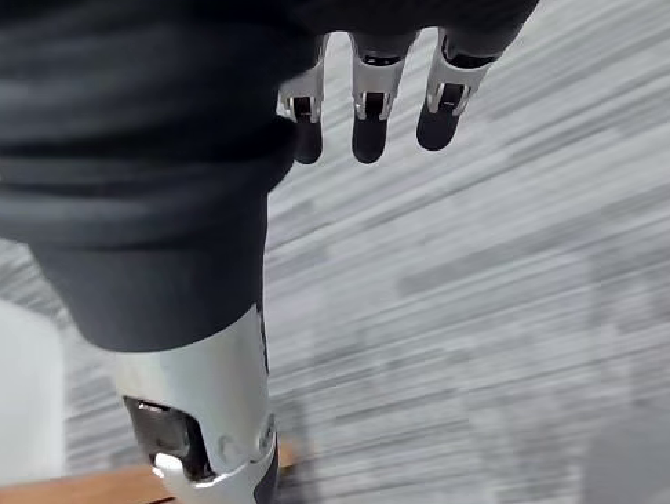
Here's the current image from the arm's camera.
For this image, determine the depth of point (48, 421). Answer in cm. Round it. 88 centimetres
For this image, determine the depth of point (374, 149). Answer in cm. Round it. 19 centimetres
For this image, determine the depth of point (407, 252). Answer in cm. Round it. 64 centimetres
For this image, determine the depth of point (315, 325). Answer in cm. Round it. 68 centimetres
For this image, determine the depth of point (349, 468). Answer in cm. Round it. 59 centimetres
